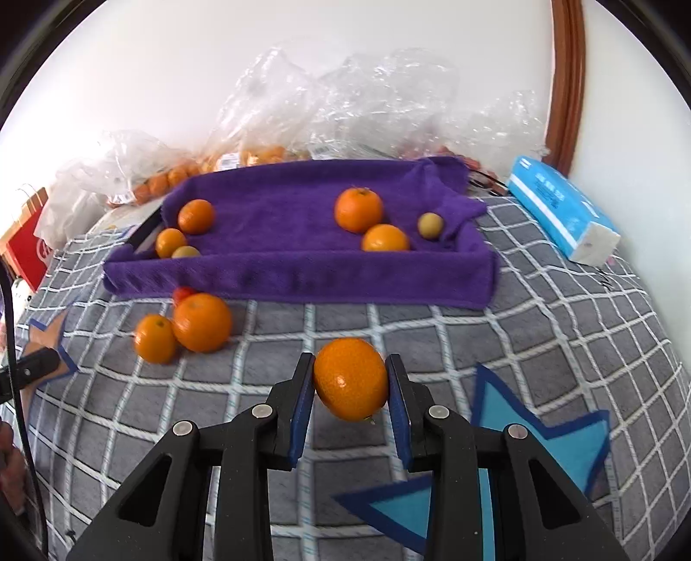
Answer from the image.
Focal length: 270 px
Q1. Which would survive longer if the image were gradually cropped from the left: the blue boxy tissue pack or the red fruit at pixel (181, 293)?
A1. the blue boxy tissue pack

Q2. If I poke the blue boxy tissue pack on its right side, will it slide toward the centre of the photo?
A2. yes

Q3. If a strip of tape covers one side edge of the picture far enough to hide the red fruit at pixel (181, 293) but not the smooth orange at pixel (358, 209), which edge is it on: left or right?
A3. left

